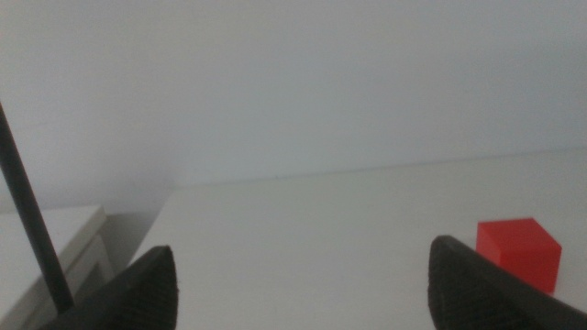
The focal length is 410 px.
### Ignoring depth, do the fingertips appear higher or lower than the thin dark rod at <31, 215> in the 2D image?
Lower.

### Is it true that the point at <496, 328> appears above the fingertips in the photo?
No.

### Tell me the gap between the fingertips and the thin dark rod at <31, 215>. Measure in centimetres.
Roughly 42.9 cm.

